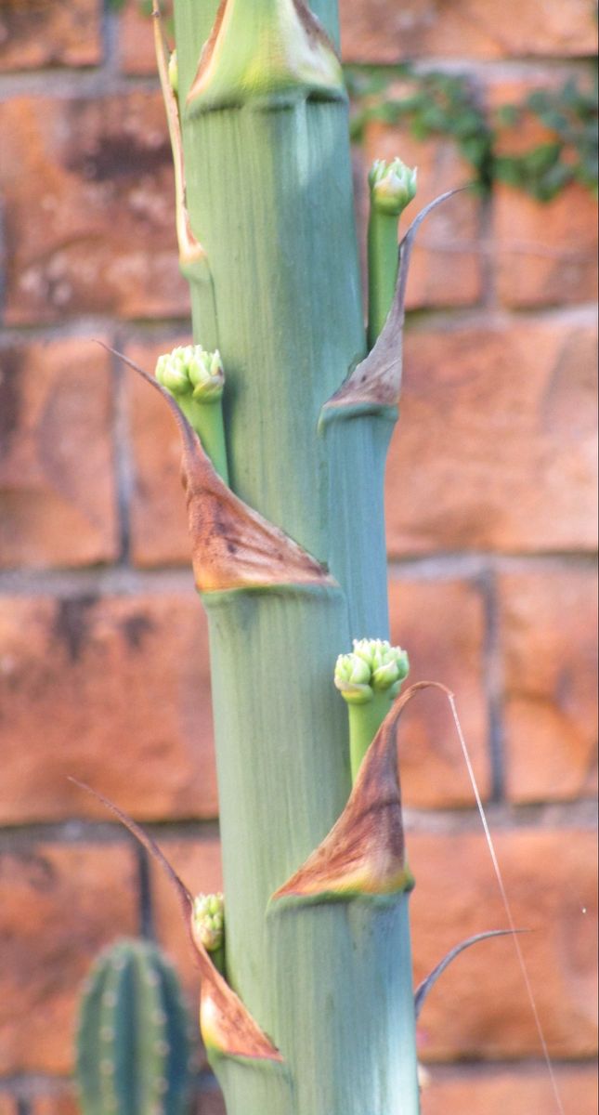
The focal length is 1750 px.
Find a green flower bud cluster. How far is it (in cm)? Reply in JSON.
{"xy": [371, 670], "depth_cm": 95.2}
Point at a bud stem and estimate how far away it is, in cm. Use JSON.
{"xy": [384, 236], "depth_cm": 102.2}
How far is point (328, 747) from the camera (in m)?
0.990
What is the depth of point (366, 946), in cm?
99.2
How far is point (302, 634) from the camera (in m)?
0.986
